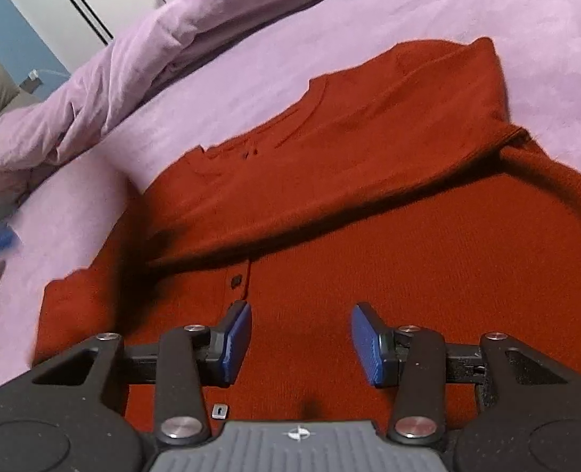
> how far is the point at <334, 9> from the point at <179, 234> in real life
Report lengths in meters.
0.501
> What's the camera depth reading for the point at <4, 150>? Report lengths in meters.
0.948
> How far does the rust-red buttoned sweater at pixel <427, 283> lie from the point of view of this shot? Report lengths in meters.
0.192
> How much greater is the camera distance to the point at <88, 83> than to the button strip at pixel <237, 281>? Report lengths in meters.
0.639
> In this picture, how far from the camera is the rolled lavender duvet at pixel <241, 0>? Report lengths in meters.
0.720
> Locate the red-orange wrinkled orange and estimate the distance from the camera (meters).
Not in frame
